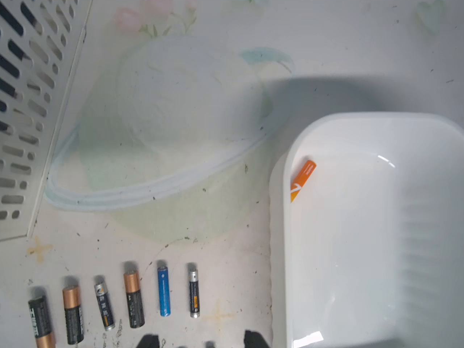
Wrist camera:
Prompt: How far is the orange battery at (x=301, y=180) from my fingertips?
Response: 7.2 inches.

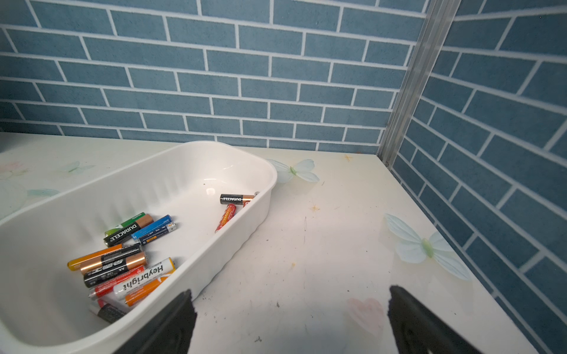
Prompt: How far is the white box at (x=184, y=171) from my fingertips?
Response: 11.0 inches.

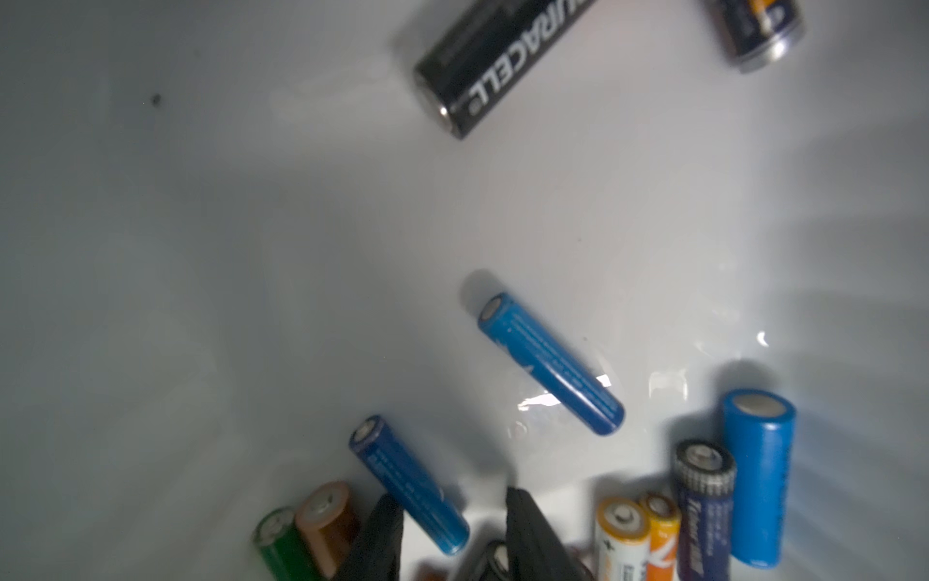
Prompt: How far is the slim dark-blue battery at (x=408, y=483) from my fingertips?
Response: 0.7 inches.

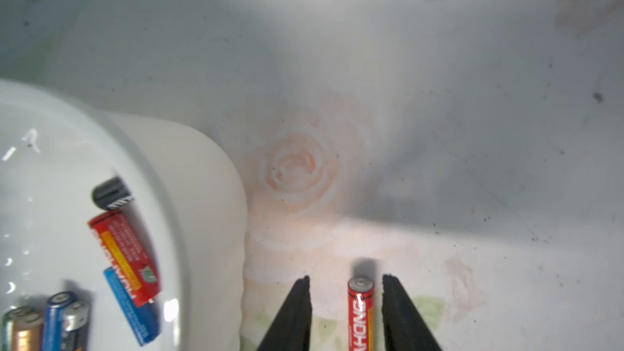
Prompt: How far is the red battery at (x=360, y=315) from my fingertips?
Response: 1.4 inches.

